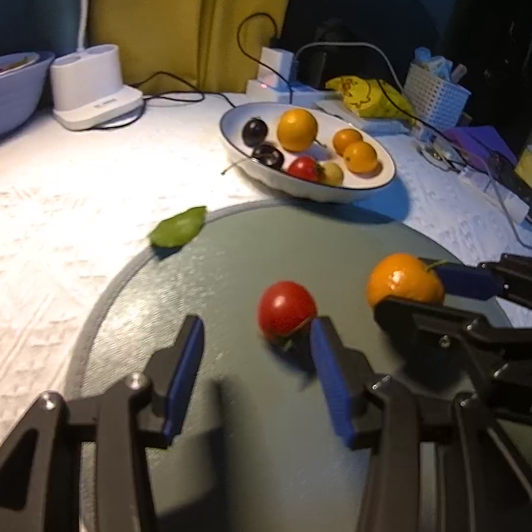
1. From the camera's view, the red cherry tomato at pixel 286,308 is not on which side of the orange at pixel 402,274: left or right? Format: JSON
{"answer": "right"}
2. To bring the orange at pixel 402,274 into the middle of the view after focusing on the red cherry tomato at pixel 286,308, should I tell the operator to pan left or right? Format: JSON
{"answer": "right"}
